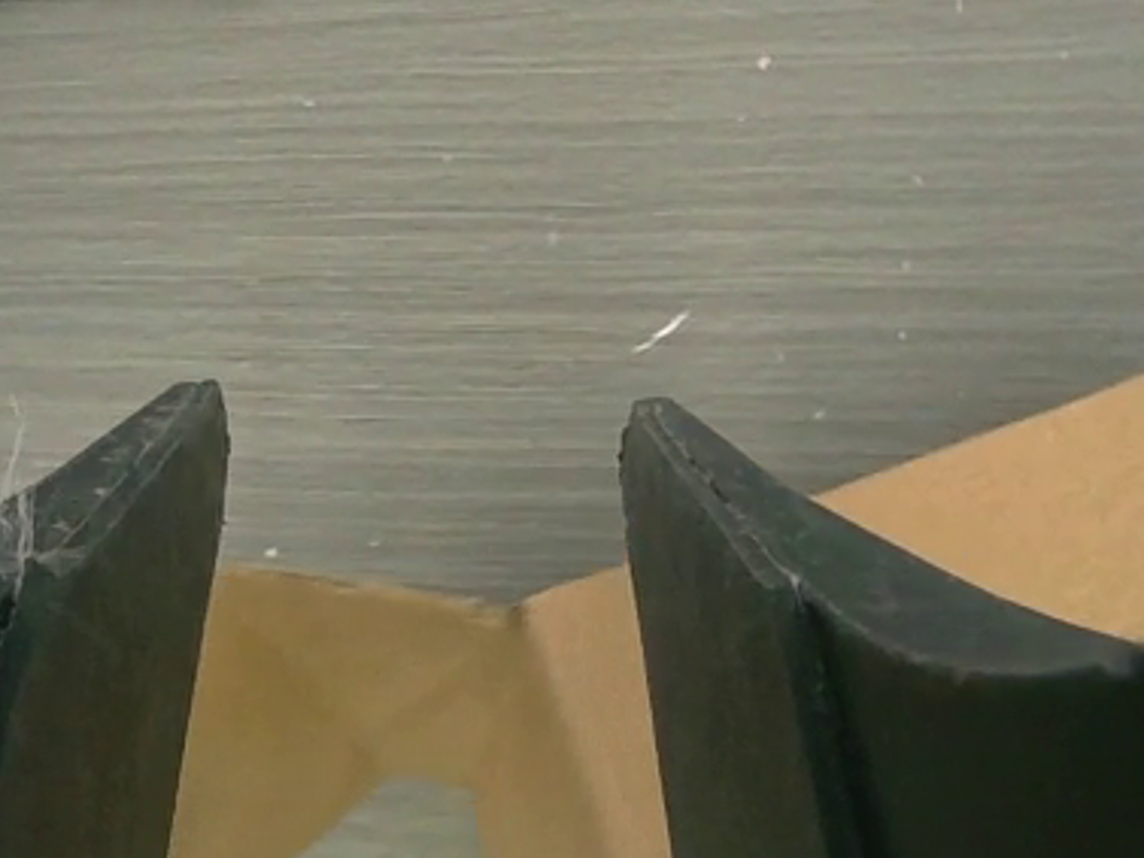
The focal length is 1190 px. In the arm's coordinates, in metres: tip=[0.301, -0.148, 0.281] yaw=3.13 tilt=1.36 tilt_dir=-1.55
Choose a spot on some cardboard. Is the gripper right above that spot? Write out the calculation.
Cardboard: pixel (1139, 510)
Spot straight below the gripper: (518, 700)
Gap right in the image: about 0.139 m
Gap up in the image: about 0.017 m
Image right, in the arm's axes = (cos(yaw), sin(yaw)) = (cos(3.13), sin(3.13)) = (-1.000, 0.012)
Image up, in the arm's axes = (-sin(yaw), cos(yaw)) = (-0.012, -1.000)
Move = gap right * image right + gap up * image up = 0.139 * (-1.000, 0.012) + 0.017 * (-0.012, -1.000) = (-0.139, -0.015) m
Target = tip + move = (0.301, -0.148) + (-0.139, -0.015) = (0.162, -0.163) m
Length of the move = sqrt((-0.139)^2 + (-0.015)^2) = 0.140 m
Lined up (within 0.02 m)? 0.140 >= 0.02, so no
